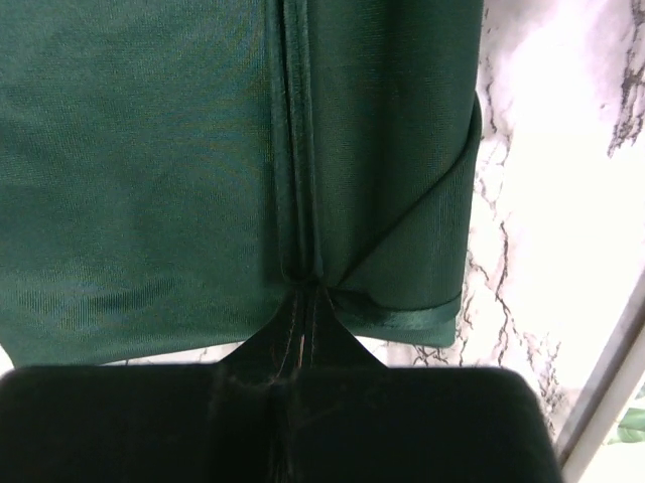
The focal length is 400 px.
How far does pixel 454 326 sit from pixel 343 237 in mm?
57

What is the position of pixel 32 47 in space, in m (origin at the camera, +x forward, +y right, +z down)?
(0.109, -0.081, -0.054)

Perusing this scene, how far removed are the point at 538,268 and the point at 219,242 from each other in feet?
0.43

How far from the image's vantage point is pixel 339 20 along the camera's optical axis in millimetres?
114

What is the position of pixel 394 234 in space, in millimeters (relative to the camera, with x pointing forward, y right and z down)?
(134, 23, -3)

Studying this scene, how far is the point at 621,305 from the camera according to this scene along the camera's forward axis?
7.22 inches

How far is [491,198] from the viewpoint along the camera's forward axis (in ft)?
0.49

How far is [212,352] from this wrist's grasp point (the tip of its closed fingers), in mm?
50

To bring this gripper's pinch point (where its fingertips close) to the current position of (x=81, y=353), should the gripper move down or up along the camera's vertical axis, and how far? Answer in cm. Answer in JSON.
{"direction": "down", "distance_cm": 2.2}

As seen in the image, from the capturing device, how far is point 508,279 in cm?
16.7

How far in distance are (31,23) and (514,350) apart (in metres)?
0.22

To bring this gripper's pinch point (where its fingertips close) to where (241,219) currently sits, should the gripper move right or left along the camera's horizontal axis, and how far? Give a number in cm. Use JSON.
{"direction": "left", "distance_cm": 2.3}

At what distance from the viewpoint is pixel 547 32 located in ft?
0.41

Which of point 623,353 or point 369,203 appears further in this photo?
point 623,353

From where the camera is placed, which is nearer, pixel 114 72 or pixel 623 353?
pixel 114 72

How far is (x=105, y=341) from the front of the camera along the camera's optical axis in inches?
5.83

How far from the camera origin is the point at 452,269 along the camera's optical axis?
0.449 ft

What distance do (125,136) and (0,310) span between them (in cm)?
7.7

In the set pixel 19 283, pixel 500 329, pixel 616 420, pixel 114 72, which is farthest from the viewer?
pixel 616 420

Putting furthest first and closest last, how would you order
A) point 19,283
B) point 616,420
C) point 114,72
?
1. point 616,420
2. point 19,283
3. point 114,72

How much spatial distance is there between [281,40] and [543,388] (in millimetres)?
204

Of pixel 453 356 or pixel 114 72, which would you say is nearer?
pixel 114 72

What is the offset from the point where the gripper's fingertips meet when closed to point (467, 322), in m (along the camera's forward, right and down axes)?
(0.026, 0.069, 0.015)

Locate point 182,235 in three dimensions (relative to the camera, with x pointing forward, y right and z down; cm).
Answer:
(13.7, -4.9, -0.3)

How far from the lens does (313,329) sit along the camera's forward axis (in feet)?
0.33

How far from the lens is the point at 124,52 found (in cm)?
11.2

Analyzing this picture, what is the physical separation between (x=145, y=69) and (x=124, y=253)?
61 millimetres
